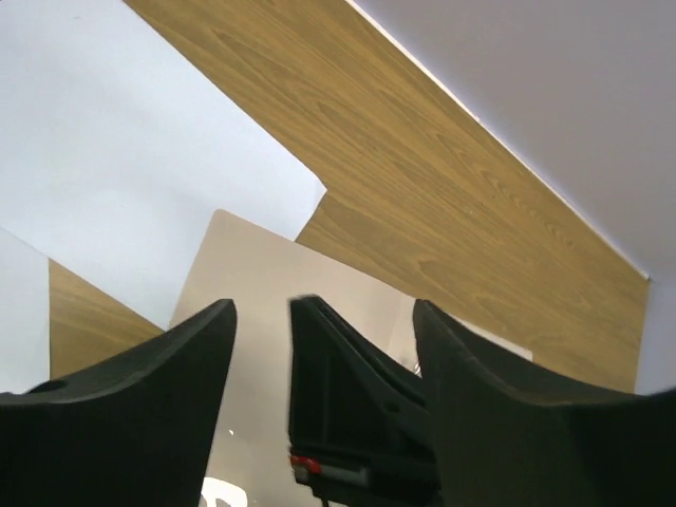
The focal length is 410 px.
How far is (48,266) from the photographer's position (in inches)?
12.40

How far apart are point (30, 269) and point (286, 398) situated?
242 millimetres

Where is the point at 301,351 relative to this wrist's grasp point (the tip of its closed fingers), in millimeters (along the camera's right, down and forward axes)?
(-16, 33, 84)

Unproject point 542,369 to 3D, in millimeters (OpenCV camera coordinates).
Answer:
(42, 23, 86)

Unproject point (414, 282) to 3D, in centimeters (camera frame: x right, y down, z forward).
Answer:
(8.9, 2.9, 50.0)

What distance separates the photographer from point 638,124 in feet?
1.667

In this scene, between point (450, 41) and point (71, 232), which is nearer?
point (71, 232)

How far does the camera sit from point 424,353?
5.25 inches

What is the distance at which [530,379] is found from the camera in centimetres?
7.7

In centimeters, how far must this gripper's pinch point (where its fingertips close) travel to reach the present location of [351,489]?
11.6

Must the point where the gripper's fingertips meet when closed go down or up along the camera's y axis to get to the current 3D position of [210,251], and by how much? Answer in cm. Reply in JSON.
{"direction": "up", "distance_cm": 2.5}

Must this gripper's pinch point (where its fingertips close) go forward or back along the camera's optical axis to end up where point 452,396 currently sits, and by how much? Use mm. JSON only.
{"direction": "back", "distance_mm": 50}

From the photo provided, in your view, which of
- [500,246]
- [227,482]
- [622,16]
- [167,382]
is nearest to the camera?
[167,382]

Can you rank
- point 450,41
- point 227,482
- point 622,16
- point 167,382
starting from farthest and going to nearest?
point 450,41 > point 622,16 > point 227,482 > point 167,382

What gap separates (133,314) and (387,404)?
0.785 ft

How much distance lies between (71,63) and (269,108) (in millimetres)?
173

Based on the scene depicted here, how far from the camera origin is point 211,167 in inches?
15.23

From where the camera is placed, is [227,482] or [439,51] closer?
[227,482]

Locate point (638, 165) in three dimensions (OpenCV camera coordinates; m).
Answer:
(0.415, -0.130, 0.570)

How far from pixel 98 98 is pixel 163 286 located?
0.166 m

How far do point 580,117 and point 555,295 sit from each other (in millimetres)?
267

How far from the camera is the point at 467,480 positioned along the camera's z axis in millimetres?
89

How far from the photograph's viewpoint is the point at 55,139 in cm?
32.5

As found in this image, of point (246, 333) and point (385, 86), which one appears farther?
point (385, 86)

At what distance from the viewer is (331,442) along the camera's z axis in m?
0.219

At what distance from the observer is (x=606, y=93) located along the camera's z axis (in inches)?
19.15

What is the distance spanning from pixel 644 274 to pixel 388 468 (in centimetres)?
84.1
